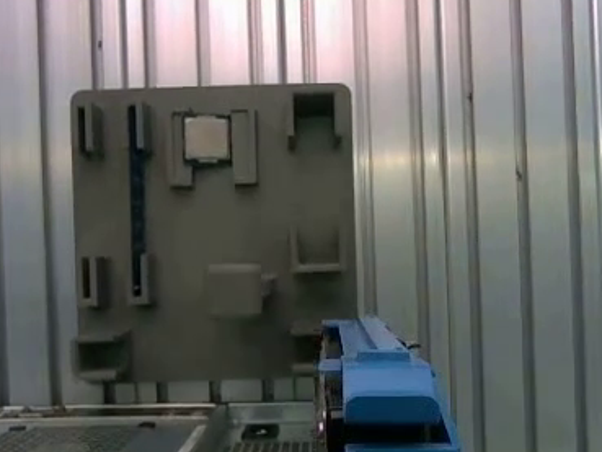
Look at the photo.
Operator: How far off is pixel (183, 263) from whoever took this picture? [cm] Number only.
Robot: 48.5
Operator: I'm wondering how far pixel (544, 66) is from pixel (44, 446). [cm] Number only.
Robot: 43.6
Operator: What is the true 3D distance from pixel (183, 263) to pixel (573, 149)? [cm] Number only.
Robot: 31.0
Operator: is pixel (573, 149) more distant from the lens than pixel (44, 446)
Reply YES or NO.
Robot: YES
